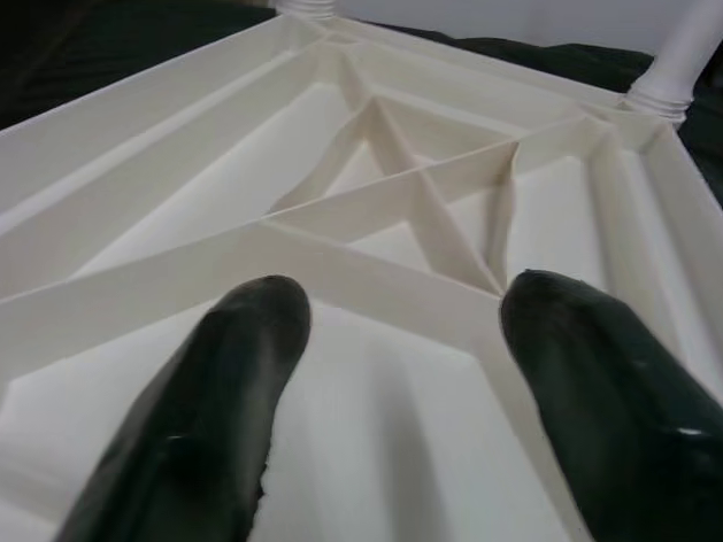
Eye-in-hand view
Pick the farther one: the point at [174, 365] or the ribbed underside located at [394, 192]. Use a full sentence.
Out of the point at [174, 365] and the ribbed underside located at [394, 192], the one further from the camera is the ribbed underside located at [394, 192].
